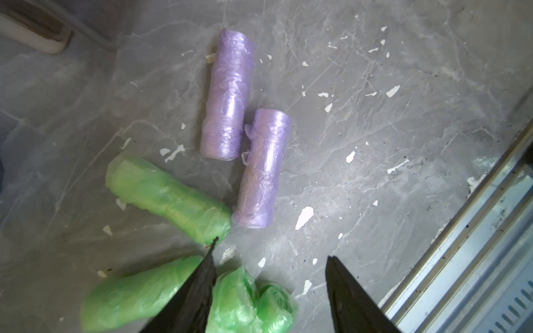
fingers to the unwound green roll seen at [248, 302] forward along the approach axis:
32 millimeters
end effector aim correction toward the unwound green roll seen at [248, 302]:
18 millimeters left, 91 millimeters down
